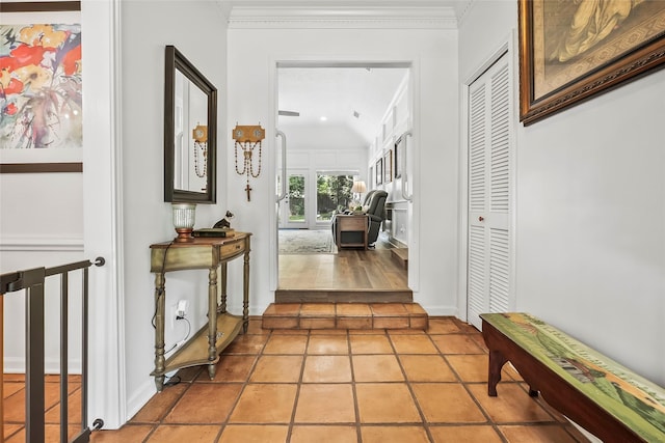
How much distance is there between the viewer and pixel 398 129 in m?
5.30

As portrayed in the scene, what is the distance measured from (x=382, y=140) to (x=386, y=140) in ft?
1.27

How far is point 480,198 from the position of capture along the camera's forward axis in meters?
2.45

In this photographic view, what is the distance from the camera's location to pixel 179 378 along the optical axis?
1.83m

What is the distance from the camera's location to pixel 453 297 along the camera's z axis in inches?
111

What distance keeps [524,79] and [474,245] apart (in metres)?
1.28

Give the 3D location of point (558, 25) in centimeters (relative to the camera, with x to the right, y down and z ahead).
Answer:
(110, -95, 152)

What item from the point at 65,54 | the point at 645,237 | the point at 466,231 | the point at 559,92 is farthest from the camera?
the point at 466,231

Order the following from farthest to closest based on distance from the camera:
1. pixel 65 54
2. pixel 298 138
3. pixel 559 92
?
pixel 298 138
pixel 65 54
pixel 559 92

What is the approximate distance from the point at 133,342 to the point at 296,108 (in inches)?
280

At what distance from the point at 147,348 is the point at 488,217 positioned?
2343 mm

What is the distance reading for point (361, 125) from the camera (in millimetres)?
8219

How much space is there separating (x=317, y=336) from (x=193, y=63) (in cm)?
218

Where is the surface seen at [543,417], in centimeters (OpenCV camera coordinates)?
(101, 94, 149)

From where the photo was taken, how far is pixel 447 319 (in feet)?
9.07

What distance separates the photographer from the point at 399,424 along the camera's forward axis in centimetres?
143

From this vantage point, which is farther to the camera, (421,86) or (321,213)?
(321,213)

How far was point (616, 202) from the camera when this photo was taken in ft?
3.99

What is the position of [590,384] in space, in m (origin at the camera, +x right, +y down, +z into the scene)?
(0.85, 0.54, 1.02)

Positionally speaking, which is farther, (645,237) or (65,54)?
(65,54)

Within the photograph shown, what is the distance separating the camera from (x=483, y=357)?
207cm

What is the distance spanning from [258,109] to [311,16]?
0.94 metres
